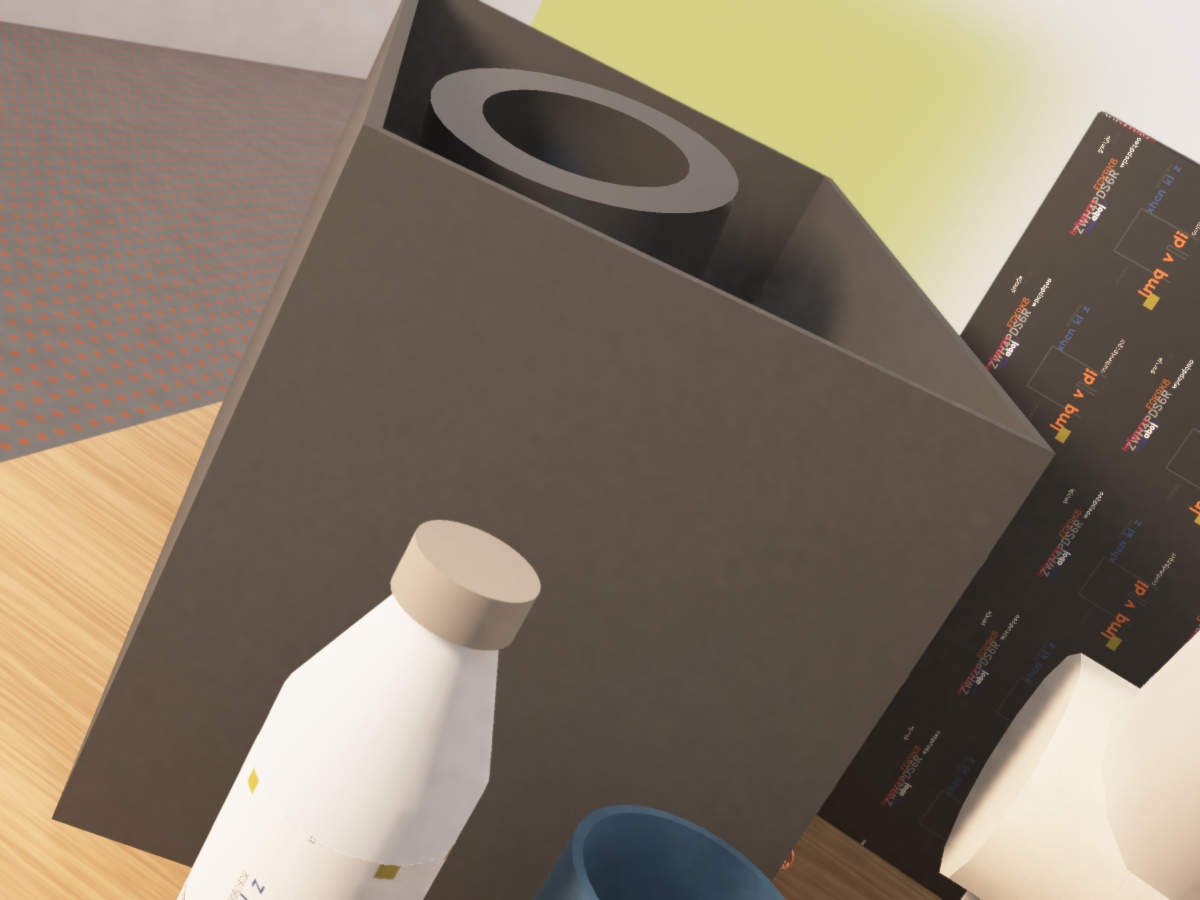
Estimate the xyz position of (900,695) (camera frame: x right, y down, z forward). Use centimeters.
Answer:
(12.2, 10.0, 63.8)

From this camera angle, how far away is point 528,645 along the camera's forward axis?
434 millimetres

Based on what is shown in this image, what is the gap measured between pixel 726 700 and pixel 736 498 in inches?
2.49

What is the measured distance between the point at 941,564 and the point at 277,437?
182 millimetres

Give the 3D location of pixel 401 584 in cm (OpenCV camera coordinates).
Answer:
(-4.2, 2.9, 33.7)

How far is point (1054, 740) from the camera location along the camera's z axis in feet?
1.478

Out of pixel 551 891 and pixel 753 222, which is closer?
pixel 551 891

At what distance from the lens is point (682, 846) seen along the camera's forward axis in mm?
423

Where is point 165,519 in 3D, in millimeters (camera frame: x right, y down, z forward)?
(-171, 27, 618)

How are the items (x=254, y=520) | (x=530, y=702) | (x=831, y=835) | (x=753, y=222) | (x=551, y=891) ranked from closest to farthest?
(x=551, y=891) → (x=254, y=520) → (x=530, y=702) → (x=831, y=835) → (x=753, y=222)

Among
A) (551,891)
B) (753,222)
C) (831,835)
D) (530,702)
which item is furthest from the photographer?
(753,222)

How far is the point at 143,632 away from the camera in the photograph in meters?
0.424

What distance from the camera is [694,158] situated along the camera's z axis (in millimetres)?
566

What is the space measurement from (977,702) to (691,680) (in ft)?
0.745

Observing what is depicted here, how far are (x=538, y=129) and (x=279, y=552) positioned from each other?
0.766 feet

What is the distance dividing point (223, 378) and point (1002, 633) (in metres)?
1.996

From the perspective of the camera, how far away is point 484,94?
0.558m

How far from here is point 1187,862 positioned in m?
0.428

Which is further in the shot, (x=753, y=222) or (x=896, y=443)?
(x=753, y=222)

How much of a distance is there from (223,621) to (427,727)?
0.360 ft

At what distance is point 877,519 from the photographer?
425mm

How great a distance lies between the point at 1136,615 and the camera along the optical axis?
0.601 m
